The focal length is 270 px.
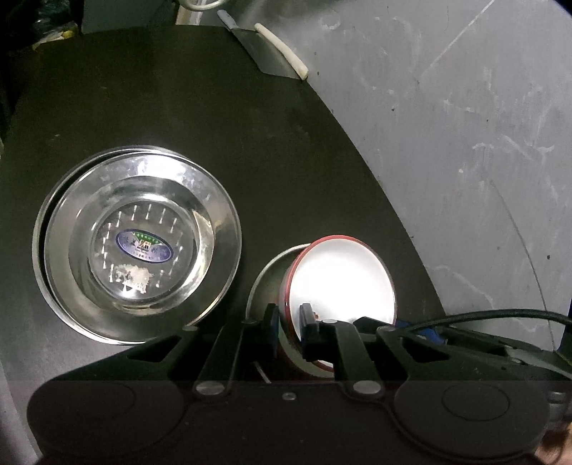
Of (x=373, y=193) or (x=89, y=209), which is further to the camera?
(x=373, y=193)

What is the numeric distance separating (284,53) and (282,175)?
330 millimetres

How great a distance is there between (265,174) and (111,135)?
0.180 meters

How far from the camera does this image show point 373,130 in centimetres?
36.6

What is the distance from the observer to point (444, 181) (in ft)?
0.985

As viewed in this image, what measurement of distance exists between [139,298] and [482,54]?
1.404 ft

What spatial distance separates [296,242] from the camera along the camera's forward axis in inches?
10.37

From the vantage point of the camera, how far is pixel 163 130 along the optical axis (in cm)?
25.1

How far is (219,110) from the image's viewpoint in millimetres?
302

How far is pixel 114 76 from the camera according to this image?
0.252 meters

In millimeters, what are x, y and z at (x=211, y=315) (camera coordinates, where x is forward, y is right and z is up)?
(196, -62, -57)

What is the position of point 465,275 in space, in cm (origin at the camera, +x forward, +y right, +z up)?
(30.4, 23.3, -4.6)

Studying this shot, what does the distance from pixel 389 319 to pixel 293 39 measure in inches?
20.77

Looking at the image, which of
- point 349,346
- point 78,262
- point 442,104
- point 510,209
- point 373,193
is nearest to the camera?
point 349,346

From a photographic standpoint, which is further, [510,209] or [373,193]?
[373,193]

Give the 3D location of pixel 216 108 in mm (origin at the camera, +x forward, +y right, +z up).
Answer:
(301, -97, 169)

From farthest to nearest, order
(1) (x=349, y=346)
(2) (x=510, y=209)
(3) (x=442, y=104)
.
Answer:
1. (3) (x=442, y=104)
2. (2) (x=510, y=209)
3. (1) (x=349, y=346)

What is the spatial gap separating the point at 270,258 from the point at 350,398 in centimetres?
19.4

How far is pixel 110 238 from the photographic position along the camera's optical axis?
0.179 metres

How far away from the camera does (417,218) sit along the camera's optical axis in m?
0.350

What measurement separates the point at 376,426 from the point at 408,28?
41.6 cm

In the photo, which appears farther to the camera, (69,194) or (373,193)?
(373,193)

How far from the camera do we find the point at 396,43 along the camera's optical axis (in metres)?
0.278
